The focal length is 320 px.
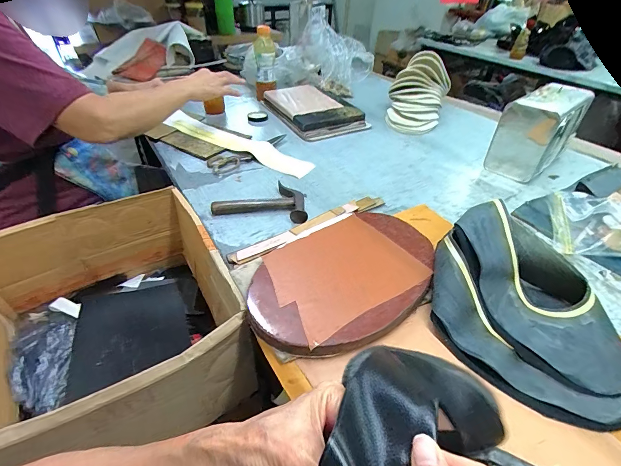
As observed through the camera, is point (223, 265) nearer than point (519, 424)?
No

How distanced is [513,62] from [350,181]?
1677 millimetres

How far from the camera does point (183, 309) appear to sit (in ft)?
2.123

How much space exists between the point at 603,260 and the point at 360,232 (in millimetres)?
420

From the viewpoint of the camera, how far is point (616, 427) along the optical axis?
1.118 ft

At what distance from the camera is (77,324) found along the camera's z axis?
0.569m

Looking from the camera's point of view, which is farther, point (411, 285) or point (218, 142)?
point (218, 142)

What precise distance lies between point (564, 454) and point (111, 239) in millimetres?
734

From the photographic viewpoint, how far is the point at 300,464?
178 millimetres

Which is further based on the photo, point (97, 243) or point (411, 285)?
point (97, 243)

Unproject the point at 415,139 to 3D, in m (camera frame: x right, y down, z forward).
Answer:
(0.296, -0.263, 0.908)

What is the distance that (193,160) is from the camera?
751mm

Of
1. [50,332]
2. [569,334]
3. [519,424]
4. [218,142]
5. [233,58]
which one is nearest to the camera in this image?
[519,424]

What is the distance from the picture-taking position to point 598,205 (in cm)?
61.1

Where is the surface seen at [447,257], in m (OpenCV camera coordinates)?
(0.189, 0.034, 0.444)

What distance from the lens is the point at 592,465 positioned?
1.032ft

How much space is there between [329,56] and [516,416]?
1244mm

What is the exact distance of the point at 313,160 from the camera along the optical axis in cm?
78.2

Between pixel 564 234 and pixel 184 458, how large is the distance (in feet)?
2.163

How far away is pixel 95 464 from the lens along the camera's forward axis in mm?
235

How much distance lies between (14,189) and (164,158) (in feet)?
0.981

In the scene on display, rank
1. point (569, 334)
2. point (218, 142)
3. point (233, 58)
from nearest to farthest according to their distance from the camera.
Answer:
point (569, 334), point (218, 142), point (233, 58)

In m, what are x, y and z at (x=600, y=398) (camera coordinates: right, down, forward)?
(0.321, 0.183, 0.357)
